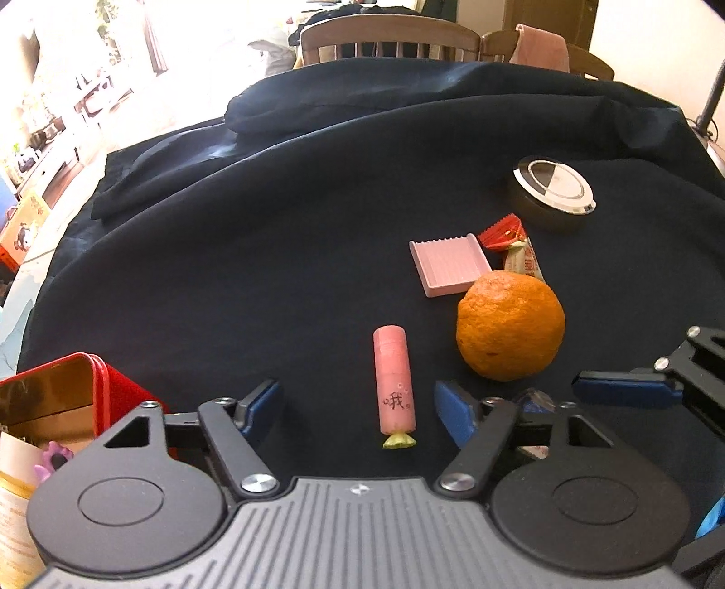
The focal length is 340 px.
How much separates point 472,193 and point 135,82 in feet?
14.562

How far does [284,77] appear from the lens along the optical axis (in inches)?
11.12

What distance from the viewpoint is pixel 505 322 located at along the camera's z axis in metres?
0.131

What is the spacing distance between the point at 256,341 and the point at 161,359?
62 mm

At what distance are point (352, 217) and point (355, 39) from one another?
0.739m

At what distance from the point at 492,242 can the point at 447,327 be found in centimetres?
6.2

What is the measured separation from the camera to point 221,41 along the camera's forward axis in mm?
2373

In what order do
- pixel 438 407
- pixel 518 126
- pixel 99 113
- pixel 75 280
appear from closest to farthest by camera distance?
pixel 438 407
pixel 75 280
pixel 518 126
pixel 99 113

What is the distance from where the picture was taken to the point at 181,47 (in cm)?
282.7

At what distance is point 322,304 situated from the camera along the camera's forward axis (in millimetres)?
192

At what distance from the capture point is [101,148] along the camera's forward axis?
6.794ft

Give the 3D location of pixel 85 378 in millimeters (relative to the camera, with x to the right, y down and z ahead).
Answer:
(-135, 37, 125)

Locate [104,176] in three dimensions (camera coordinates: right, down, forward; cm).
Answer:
(-29.4, -14.7, 29.3)

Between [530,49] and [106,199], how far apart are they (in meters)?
0.952

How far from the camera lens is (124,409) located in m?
0.116

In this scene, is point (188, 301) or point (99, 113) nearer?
point (188, 301)

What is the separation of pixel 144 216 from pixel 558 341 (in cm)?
25.1

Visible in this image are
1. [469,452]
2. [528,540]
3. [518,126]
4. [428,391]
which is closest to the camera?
[528,540]

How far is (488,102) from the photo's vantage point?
222 mm

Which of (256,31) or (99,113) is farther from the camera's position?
(99,113)

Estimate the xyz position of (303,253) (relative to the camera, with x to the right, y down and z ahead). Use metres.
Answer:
(-0.034, -0.031, 0.209)

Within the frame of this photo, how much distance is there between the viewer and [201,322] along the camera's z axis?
18.7cm

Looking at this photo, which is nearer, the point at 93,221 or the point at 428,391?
the point at 428,391
